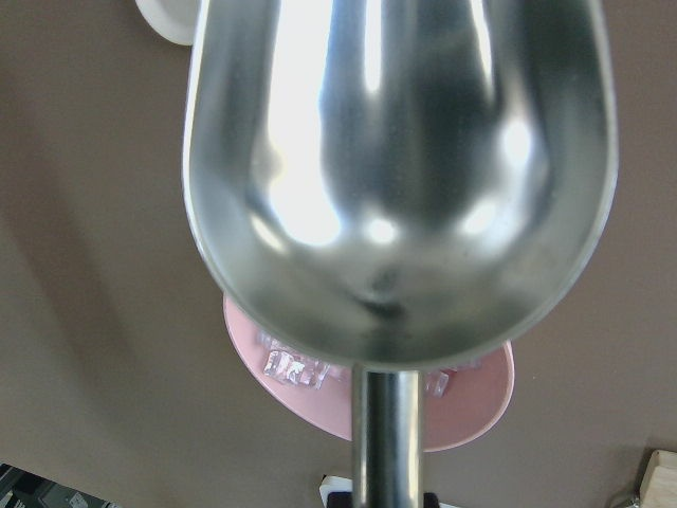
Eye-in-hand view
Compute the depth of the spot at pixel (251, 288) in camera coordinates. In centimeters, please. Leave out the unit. 11.6
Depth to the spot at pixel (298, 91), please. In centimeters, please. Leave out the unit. 12.9
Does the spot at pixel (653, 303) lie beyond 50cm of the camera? no
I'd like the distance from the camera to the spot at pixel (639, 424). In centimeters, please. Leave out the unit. 39.6
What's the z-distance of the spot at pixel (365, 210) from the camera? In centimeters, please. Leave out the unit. 12.6
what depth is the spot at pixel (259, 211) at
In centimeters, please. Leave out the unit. 12.4
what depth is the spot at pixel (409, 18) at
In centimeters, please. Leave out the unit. 12.5
